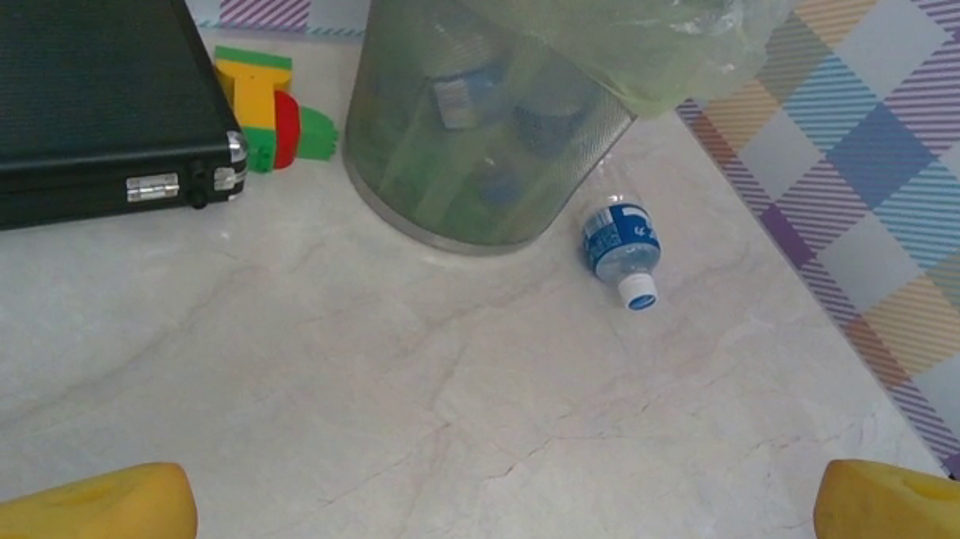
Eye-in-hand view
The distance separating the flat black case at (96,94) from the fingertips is 44.6cm.
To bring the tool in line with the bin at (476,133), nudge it left.
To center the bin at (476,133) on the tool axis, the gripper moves 1.5cm to the left and 3.7cm down.
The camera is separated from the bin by 43.0cm.
